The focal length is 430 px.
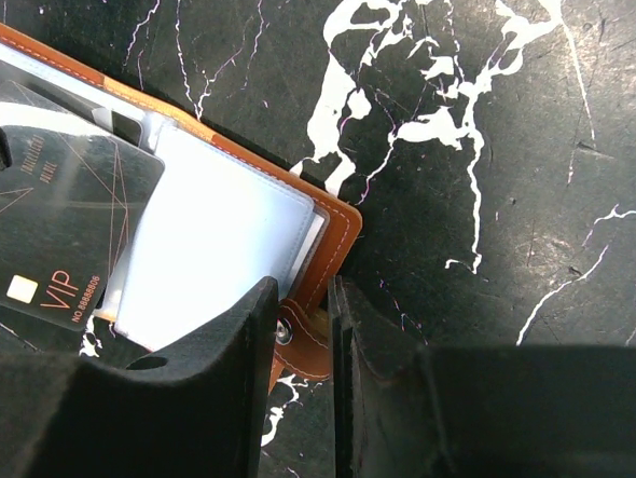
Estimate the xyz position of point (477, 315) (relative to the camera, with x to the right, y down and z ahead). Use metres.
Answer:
(0.053, 0.026, 0.140)

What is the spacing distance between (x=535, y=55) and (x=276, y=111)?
0.077 meters

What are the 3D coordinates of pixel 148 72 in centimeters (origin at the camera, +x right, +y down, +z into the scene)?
(-5.9, -5.8, 14.7)

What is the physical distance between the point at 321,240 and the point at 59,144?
0.315 ft

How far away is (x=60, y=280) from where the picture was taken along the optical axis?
16.4 centimetres

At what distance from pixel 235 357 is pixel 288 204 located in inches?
2.72

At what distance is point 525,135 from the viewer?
0.385 ft

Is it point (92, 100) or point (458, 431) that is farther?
point (92, 100)

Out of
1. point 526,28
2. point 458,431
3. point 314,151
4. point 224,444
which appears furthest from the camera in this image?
point 314,151

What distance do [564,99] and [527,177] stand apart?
22 millimetres

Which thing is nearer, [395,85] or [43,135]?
[395,85]

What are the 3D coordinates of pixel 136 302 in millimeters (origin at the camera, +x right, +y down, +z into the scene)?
(-74, 26, 174)

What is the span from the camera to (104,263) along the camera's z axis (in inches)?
6.48

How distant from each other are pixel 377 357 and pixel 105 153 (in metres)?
0.122

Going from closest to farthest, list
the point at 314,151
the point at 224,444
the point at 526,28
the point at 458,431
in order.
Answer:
the point at 458,431 < the point at 224,444 < the point at 526,28 < the point at 314,151

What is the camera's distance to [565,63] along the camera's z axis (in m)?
0.108

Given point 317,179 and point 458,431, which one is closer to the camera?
point 458,431

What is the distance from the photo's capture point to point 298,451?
18.9 cm

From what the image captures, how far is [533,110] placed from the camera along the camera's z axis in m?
0.115

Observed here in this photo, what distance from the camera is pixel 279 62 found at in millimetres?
132

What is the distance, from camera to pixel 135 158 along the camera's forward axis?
0.148m

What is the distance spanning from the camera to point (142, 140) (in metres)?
0.147

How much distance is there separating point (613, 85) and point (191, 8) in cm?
12.5
